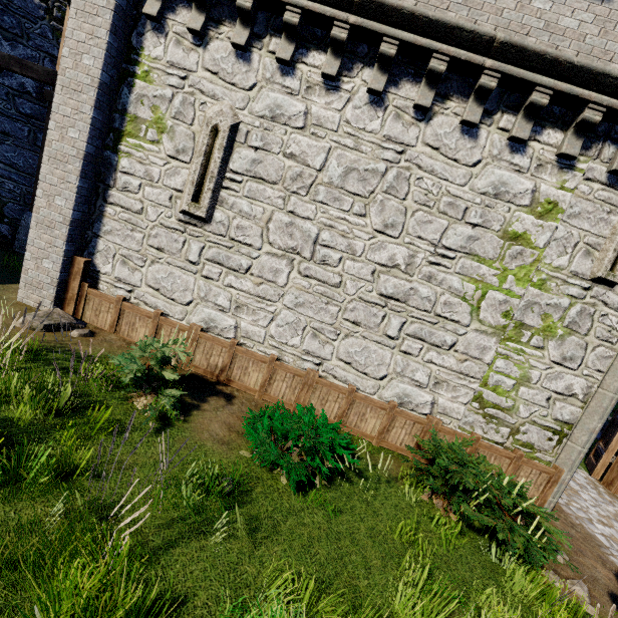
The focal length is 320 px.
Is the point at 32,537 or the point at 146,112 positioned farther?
the point at 146,112

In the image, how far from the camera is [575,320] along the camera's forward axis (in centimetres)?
694

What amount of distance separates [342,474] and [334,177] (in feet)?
20.1

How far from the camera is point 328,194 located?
7104 millimetres

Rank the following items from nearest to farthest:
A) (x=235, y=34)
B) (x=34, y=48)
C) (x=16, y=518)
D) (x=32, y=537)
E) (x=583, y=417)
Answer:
(x=32, y=537) → (x=16, y=518) → (x=235, y=34) → (x=583, y=417) → (x=34, y=48)

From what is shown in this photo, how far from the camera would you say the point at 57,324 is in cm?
703

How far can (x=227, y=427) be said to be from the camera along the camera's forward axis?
20.5 ft

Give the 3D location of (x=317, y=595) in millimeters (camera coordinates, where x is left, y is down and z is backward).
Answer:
(-91, 3174, -3525)

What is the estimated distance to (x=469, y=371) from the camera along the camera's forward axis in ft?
24.2

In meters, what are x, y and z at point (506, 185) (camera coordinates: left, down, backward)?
(-4.06, -2.55, -6.72)

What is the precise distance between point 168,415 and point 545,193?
8686 mm

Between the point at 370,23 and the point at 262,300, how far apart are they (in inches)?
231

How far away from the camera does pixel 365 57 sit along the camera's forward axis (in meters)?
6.64

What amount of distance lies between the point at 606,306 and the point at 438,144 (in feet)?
16.0

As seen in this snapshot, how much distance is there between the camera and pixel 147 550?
3.60 m

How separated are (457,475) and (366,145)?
262 inches

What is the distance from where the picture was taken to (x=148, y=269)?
7786mm

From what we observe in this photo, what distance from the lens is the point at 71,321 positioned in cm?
744

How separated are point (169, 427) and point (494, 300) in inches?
278

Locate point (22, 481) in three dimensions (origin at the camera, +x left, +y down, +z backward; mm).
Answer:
(3178, 1910, -3487)

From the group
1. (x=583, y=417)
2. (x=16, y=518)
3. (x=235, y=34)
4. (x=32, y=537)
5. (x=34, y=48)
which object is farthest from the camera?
(x=34, y=48)

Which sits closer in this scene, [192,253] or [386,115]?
[386,115]

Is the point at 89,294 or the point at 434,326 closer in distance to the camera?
the point at 434,326
